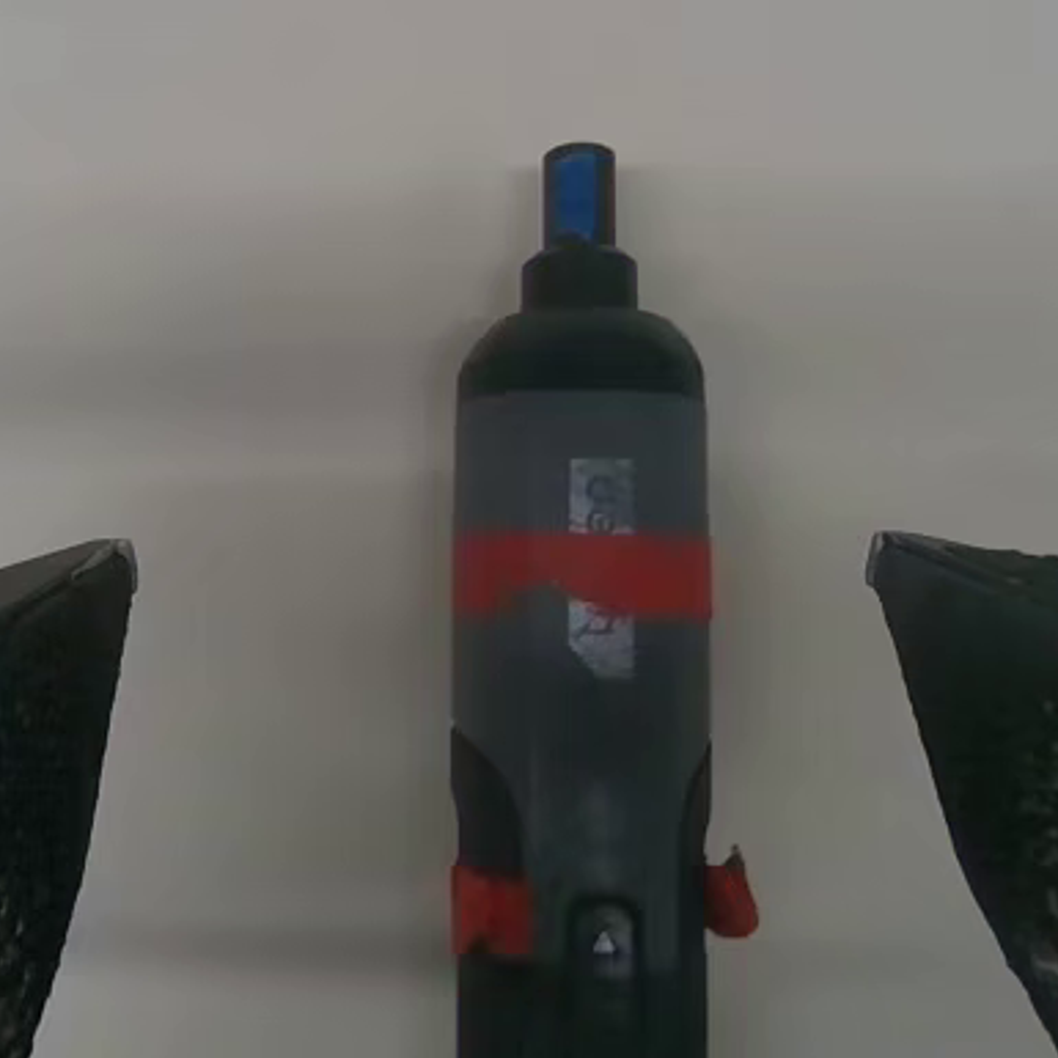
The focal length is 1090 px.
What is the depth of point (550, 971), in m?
0.124
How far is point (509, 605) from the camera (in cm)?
13.2
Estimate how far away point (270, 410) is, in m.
0.158
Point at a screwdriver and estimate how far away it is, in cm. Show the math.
Location: (583, 715)
Opposite edges: (452, 636), (710, 636)
Span in pixels = 710 − 452 = 258 px
Physical span ≈ 3.2 cm
Distance from the camera = focal length × physical span ÷ span in pixels = 1090 × 3.2 ÷ 258 = 13.5 cm
